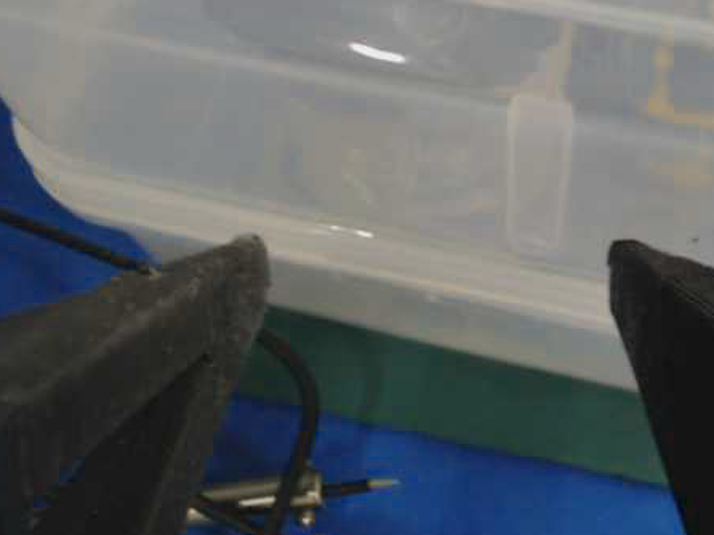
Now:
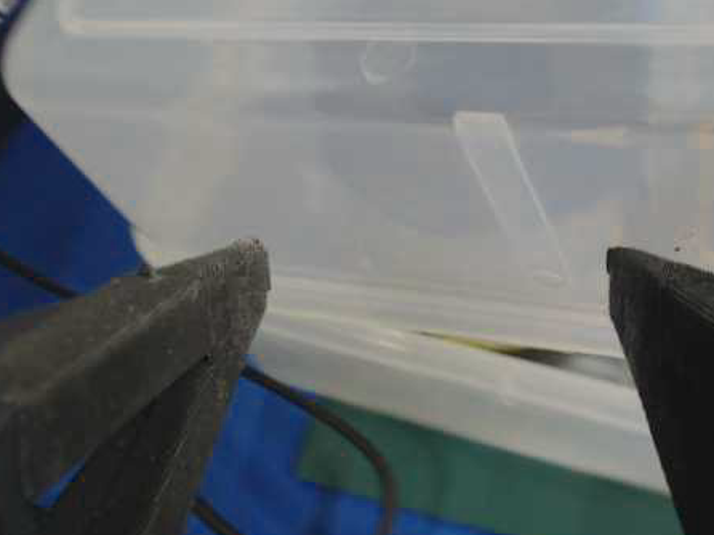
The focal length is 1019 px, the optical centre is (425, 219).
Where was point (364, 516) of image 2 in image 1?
[286, 426]
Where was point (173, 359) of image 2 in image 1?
on the gripper
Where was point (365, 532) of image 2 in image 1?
[288, 444]
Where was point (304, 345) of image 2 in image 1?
[199, 239]
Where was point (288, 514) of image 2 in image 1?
hidden
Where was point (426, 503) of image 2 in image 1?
[356, 409]
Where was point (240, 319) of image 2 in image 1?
on the gripper
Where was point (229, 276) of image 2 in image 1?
on the gripper
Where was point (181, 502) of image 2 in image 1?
on the gripper
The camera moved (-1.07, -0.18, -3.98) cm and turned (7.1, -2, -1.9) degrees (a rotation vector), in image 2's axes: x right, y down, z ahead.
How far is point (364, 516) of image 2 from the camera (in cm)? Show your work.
Match in image 1: (286, 426)
Lens distortion: small
Corrected for the turn = (286, 426) rotated by (-7.1, 2, 1.9) degrees = (309, 556)
Parallax in x = 309 - 364 = -55 px
Pixels from centre = 309 - 425 = -116 px
Depth = (focal length · move right - pixels from centre · move ahead) / parallax = (1019 · (-1.07) - (-116) · (-3.98)) / (-55) = (-1090.33 - 461.68) / (-55) = -1552.01 / (-55) = 28.2 cm
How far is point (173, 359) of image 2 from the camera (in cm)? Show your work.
Match in image 1: it moves with the camera, so can't triangulate
Depth ≈ 12.4 cm
